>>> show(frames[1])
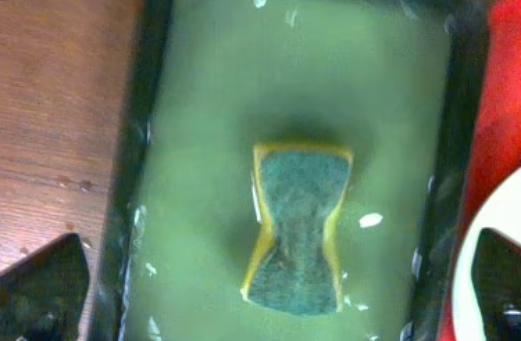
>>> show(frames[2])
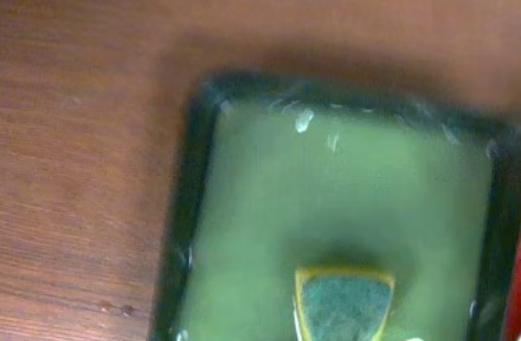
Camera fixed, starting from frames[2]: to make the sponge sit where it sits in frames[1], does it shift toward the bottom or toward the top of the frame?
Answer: toward the top
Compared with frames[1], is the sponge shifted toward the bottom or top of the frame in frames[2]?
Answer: bottom
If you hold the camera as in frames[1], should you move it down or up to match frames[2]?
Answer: up
